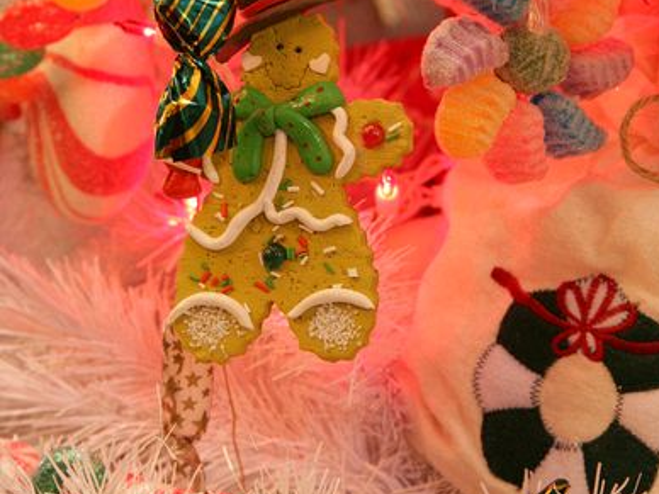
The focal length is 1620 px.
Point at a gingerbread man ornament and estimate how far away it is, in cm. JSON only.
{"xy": [281, 218], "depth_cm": 44.9}
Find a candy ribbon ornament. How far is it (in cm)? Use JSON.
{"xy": [191, 34], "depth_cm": 43.2}
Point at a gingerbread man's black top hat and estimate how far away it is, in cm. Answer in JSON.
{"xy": [269, 0], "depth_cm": 44.6}
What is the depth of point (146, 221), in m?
0.592
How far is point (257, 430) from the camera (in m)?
0.525
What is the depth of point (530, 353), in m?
0.500
